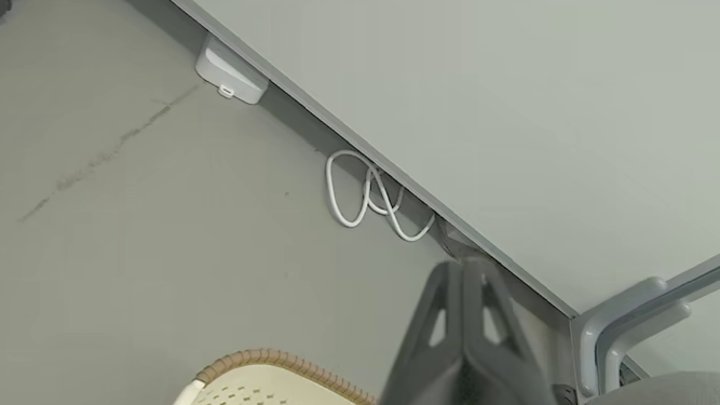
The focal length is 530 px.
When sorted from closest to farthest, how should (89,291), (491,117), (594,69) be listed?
(89,291), (594,69), (491,117)

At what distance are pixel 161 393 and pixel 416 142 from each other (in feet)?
1.51

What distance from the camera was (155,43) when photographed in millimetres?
798

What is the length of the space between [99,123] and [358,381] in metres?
0.42

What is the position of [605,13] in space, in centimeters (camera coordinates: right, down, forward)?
(29.2, -23.0, 60.0)

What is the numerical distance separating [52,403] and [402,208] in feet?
1.81

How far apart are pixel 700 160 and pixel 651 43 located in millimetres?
191

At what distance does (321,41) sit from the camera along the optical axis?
740 mm

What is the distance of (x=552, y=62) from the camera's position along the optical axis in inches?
25.76

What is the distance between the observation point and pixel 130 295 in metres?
0.57

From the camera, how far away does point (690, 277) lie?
30.90 inches

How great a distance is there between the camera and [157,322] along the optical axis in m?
0.57

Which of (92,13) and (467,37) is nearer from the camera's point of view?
(467,37)

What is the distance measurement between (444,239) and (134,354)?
0.53m

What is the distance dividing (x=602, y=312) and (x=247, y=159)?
0.65 meters

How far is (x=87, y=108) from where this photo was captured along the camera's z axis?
0.68 metres

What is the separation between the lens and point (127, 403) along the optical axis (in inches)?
20.11

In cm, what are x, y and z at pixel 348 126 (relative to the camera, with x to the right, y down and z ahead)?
(-1.4, -11.1, 80.8)

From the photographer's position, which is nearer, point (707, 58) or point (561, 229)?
point (707, 58)

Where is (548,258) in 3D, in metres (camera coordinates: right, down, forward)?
(0.318, 0.094, 0.848)

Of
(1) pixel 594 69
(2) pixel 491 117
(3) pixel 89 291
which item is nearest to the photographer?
(3) pixel 89 291

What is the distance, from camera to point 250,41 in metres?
0.77
